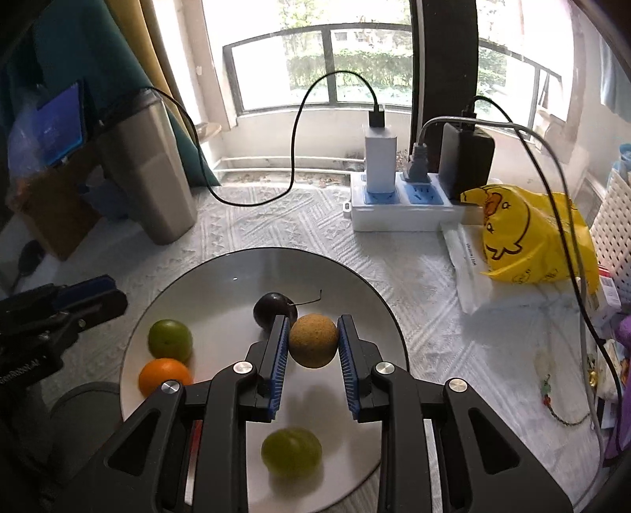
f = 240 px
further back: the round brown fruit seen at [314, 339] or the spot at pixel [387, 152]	the spot at pixel [387, 152]
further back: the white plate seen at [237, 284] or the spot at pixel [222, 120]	the spot at pixel [222, 120]
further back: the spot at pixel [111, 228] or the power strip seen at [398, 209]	the spot at pixel [111, 228]
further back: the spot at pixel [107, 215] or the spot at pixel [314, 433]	the spot at pixel [107, 215]
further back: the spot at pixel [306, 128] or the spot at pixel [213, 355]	the spot at pixel [306, 128]
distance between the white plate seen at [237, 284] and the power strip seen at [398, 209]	14.7 cm
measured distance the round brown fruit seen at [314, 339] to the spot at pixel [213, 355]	8.4 cm
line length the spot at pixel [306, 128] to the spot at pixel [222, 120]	64.1 cm
